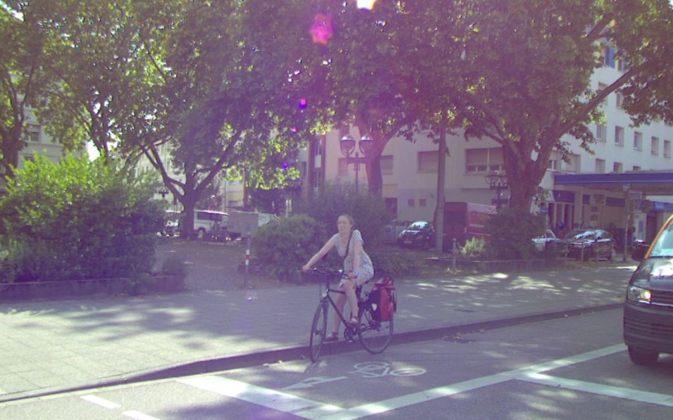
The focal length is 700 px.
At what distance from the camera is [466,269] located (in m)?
21.1

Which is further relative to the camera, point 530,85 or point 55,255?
point 530,85

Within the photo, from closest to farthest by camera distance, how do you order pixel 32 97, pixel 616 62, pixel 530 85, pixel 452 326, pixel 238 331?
1. pixel 238 331
2. pixel 452 326
3. pixel 530 85
4. pixel 32 97
5. pixel 616 62

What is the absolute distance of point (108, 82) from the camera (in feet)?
122

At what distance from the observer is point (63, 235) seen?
37.8 ft

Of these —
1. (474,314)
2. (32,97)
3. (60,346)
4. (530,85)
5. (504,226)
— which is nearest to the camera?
(60,346)

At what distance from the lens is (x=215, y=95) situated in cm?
3151

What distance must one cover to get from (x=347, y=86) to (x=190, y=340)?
43.9ft

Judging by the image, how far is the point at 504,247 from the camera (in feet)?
81.2

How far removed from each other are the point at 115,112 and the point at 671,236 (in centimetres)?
3633

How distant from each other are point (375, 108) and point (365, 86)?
7.49ft

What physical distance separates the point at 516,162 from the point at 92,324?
2390cm

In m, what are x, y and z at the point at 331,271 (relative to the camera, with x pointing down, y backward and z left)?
(0.72, -8.42, 0.08)

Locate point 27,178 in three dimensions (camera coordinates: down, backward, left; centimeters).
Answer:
(-55, -1207, 555)

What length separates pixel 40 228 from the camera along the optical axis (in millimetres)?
11424

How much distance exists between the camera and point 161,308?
1074 cm

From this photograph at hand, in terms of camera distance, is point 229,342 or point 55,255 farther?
point 55,255

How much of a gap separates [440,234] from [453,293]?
694 inches

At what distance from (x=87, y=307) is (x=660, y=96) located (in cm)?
2251

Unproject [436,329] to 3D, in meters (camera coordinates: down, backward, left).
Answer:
(1.73, -10.67, -1.47)

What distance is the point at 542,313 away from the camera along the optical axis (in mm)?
13305

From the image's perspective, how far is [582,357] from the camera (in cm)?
912

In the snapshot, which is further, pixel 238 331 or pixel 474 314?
pixel 474 314
